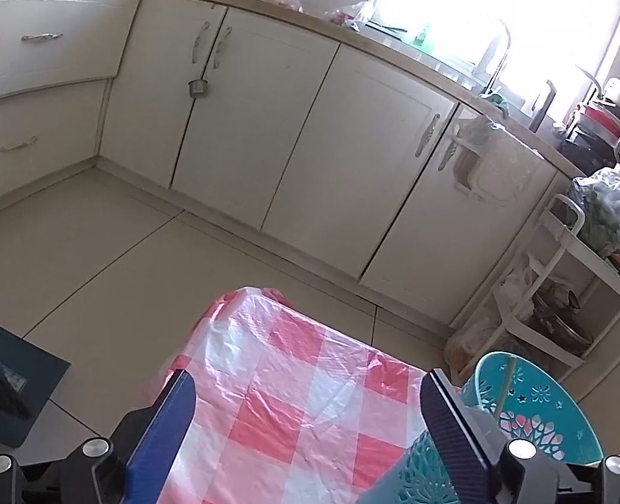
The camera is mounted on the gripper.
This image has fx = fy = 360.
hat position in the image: Not visible.
estimated depth of the point at [305, 468] (millimetres): 250
the point at [607, 334] depth (from camera) (millimetres): 813
nearer to lens (the point at [515, 82] / the pink-and-white checked tablecloth at [285, 428]): pink-and-white checked tablecloth at [285, 428]
